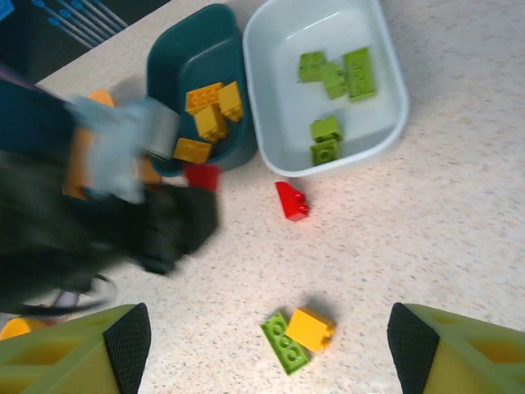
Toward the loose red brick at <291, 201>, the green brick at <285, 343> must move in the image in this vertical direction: up.
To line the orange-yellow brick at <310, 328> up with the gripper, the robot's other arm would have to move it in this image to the left.
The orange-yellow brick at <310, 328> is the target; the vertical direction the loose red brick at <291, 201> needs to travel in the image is down.
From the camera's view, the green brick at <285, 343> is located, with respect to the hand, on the right.
